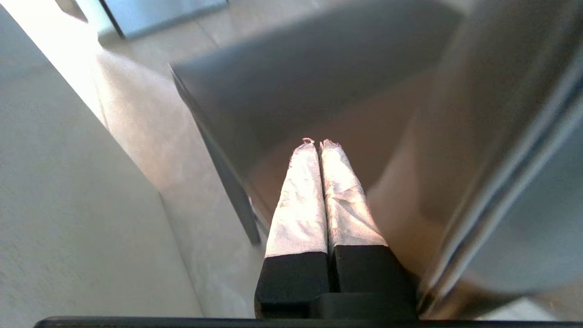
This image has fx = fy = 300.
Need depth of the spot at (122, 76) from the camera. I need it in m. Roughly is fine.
The spot at (122, 76) sits about 1.44 m away.
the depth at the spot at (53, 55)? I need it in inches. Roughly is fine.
That's 59 in.
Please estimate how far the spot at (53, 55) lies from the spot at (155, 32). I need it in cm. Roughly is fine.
That's roughly 51 cm.
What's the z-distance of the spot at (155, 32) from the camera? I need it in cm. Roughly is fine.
Somewhere near 165 cm.
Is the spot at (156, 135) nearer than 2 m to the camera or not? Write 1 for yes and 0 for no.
1
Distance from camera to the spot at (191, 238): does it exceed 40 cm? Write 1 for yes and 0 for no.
1
